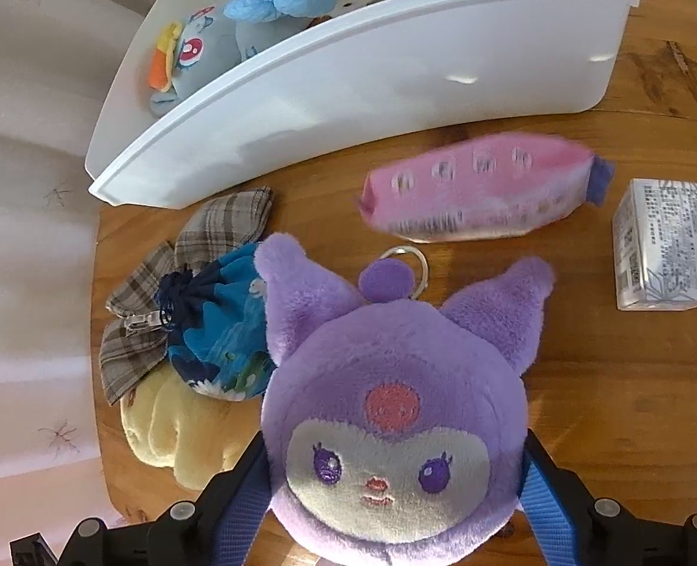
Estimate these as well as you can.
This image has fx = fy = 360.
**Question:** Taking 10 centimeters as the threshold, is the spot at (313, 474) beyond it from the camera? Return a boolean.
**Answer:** false

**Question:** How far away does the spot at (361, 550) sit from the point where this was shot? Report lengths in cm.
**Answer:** 7.9 centimeters

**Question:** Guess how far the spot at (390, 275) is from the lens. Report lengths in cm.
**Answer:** 10.8 centimeters

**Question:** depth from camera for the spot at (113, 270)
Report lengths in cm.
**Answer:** 27.8 centimeters

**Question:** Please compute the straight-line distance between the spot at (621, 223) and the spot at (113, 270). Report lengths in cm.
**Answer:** 35.9 centimeters

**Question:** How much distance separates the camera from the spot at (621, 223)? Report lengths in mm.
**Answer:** 107 millimeters

